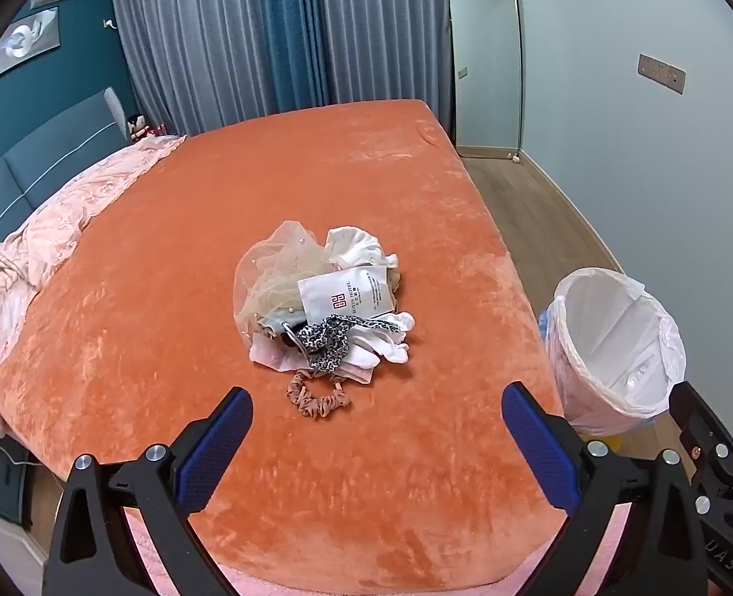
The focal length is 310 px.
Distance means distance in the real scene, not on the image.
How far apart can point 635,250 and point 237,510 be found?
1454 millimetres

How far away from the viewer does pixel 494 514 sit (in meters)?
0.229

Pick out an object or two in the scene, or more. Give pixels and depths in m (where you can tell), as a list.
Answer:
- pink quilt (37, 252)
- leopard-print band (327, 342)
- pink scrunchie (320, 396): 0.345 m
- white hotel packet (347, 295): 0.360 m
- orange blanket (176, 272): 0.551 m

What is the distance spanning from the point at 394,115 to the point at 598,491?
134.5 centimetres

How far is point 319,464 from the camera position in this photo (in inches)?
11.34

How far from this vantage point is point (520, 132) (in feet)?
5.842

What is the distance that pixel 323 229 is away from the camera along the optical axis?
578mm

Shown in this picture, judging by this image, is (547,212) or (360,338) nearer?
(360,338)

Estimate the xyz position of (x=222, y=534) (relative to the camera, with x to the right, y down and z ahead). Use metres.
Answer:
(-0.159, 0.256, 0.230)

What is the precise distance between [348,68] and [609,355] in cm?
203.3

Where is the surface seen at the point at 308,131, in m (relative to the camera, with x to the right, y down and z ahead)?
(-0.231, -0.653, 1.065)

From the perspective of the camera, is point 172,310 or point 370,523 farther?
point 172,310

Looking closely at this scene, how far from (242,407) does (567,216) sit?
175.5 cm

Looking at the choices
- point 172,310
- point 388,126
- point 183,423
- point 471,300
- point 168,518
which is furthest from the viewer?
point 388,126

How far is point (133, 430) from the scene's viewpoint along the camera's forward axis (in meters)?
0.313

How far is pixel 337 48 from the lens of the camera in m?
1.455

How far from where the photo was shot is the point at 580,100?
39.58 inches

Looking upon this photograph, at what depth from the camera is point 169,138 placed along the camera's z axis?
1.432 meters
